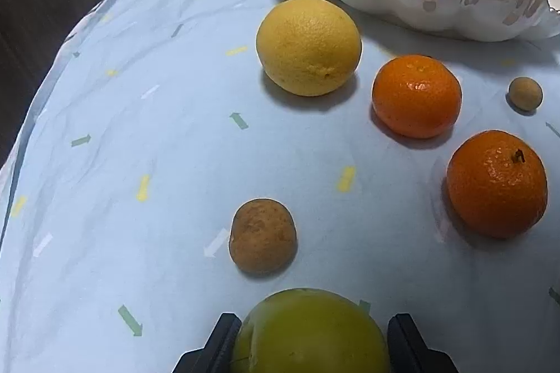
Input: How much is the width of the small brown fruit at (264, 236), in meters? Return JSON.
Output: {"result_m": 0.024}
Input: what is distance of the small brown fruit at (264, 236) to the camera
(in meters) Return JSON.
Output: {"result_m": 0.120}
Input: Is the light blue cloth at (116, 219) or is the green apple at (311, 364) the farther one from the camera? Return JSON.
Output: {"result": "light blue cloth"}
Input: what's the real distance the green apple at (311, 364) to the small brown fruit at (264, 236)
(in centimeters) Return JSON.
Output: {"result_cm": 5.7}
